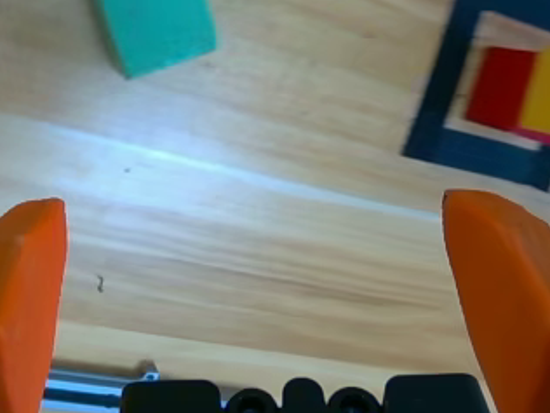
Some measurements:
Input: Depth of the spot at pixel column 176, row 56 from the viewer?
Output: 26.8 cm
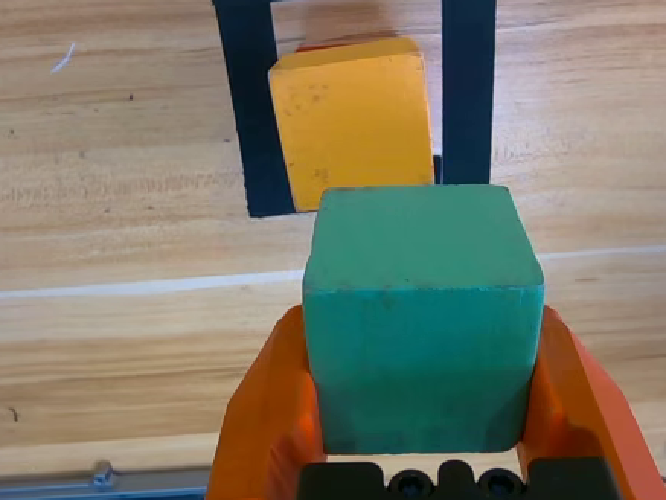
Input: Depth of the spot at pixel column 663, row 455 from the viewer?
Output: 31.3 cm
